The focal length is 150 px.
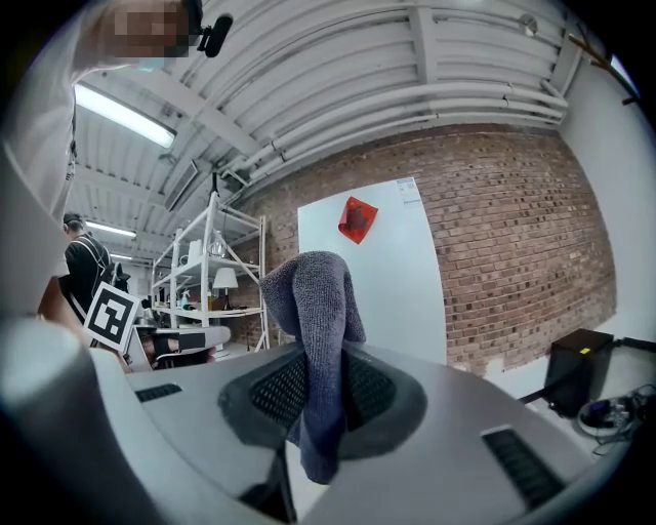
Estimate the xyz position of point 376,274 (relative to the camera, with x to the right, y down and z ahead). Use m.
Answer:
(0.173, 0.030, 0.524)

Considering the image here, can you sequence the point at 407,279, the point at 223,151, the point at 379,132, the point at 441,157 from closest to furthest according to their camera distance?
1. the point at 407,279
2. the point at 441,157
3. the point at 379,132
4. the point at 223,151

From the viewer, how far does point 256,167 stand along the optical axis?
158.2 cm

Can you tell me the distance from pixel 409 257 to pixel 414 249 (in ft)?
0.112

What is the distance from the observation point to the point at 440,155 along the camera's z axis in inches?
39.05

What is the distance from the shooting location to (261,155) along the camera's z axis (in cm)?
128.5

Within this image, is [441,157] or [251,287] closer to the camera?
[441,157]

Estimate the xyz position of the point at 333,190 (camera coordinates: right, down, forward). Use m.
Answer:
(0.064, -0.704, 1.366)

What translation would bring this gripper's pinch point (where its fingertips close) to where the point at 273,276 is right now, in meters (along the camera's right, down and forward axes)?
(-0.032, -0.045, 0.002)

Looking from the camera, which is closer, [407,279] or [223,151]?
[407,279]

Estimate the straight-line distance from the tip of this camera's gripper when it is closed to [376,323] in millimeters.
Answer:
455

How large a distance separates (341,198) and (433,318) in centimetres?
56.2

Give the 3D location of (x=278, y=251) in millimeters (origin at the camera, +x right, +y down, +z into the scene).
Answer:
(-493, -141, 1536)

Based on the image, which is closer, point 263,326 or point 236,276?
point 263,326

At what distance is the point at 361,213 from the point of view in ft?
1.851

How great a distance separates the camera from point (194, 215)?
2.122 m

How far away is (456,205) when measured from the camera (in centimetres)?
91.8

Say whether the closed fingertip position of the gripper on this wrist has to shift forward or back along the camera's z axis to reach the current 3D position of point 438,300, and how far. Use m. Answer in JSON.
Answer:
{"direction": "forward", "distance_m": 0.331}

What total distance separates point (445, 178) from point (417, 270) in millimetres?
1073

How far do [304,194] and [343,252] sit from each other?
46.48 inches

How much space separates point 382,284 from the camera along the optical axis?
1.680 ft

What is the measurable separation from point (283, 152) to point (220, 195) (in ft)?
3.731

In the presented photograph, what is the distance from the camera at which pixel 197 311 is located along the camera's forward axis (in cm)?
96.4

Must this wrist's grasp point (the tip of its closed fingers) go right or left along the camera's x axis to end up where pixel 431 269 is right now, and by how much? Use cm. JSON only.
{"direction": "right", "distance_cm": 35.2}

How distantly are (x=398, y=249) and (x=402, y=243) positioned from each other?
0.026m

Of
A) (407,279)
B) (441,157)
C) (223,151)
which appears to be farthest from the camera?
(223,151)

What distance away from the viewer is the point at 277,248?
60.99 inches
